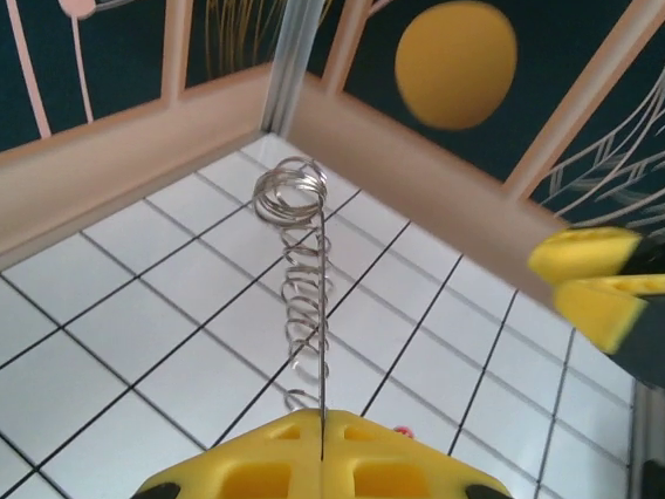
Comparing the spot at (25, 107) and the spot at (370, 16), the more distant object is the spot at (370, 16).
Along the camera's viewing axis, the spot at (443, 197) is 0.797m out.
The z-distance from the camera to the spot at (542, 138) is 0.678m.
